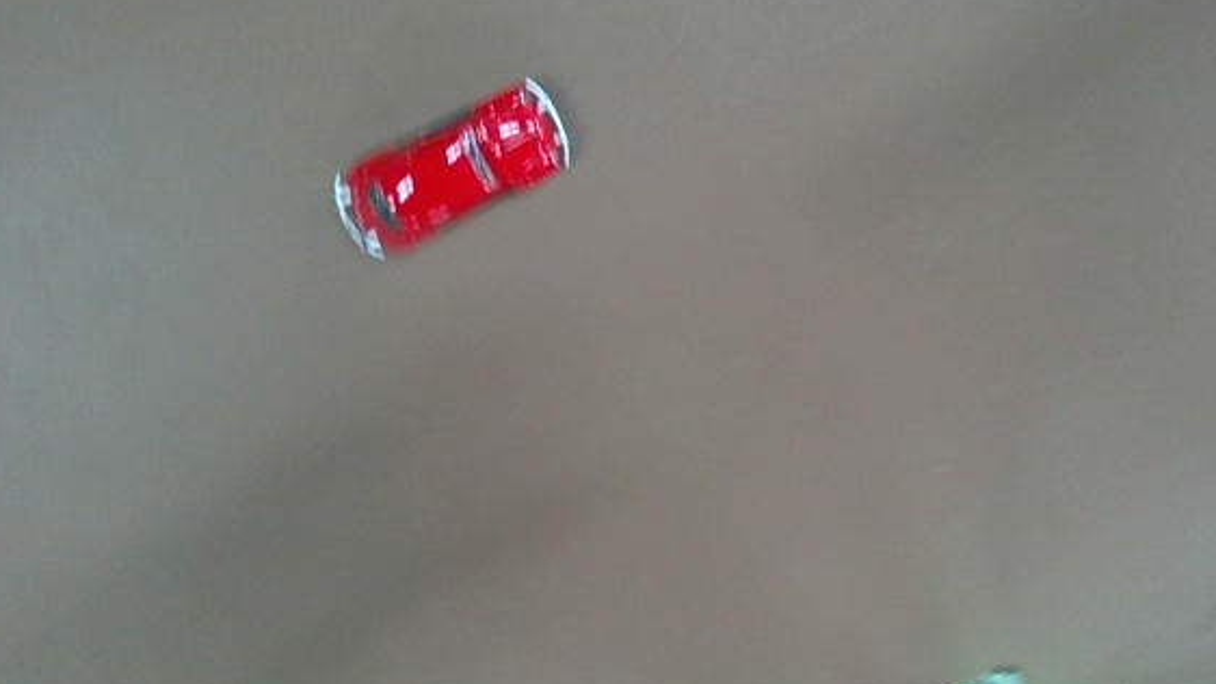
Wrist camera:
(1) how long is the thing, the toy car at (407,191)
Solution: The actual length of the toy car at (407,191) is close to 12.1 cm.
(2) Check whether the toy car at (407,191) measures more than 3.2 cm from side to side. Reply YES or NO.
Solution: YES
